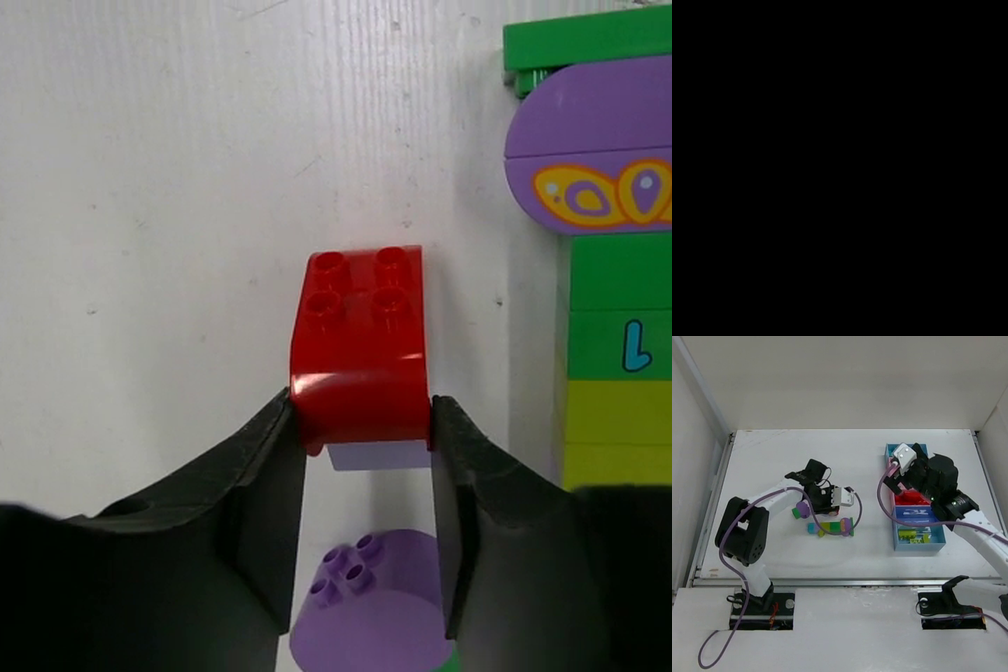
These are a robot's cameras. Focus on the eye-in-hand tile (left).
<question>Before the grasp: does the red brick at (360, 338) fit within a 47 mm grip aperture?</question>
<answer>Yes</answer>
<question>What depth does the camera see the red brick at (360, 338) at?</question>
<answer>0.132 m</answer>
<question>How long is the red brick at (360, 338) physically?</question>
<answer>0.063 m</answer>
